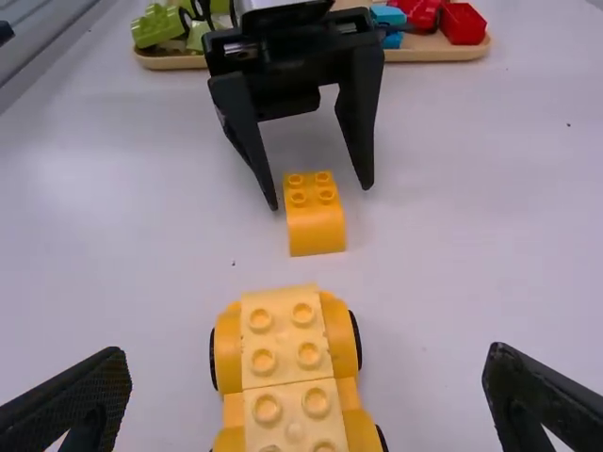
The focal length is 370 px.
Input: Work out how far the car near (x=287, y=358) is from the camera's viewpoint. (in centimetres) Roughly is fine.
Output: 13cm
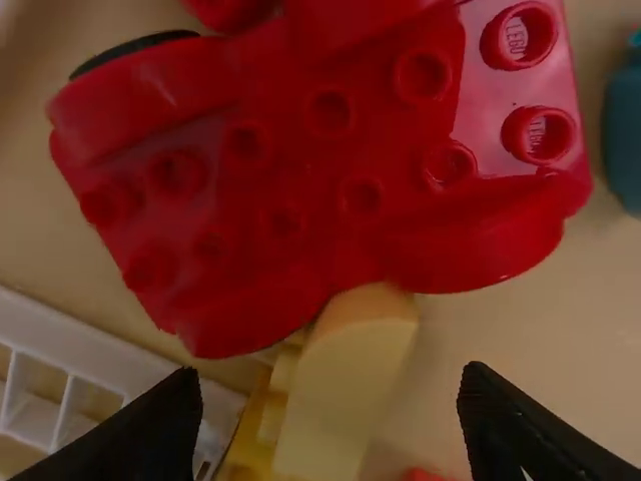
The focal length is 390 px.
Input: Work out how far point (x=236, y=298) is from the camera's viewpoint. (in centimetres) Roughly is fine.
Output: 8cm
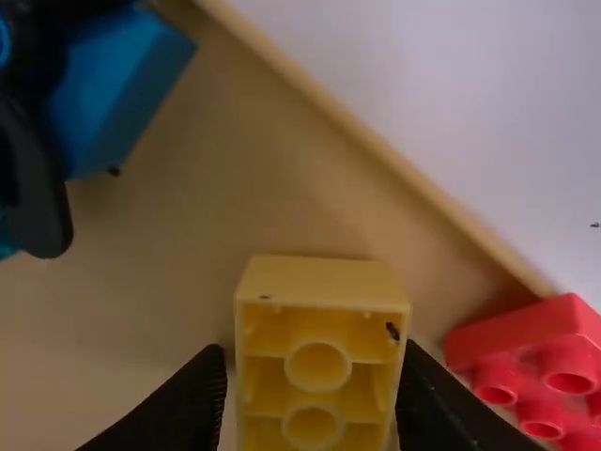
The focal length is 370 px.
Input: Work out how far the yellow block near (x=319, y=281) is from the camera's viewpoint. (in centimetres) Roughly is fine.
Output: 8cm
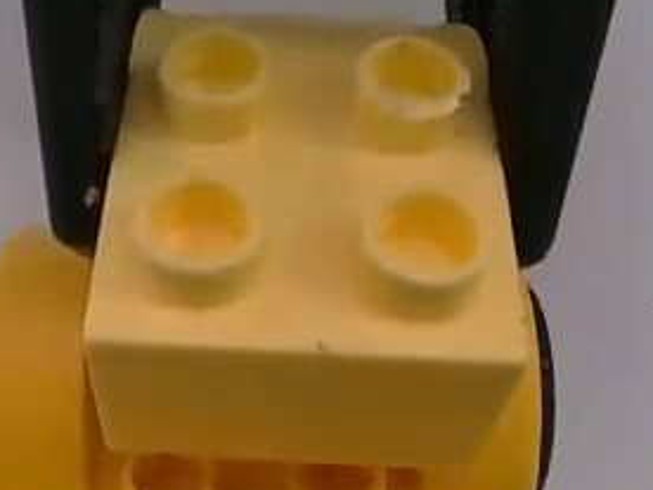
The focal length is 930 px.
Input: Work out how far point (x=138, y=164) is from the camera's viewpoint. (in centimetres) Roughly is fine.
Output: 8cm
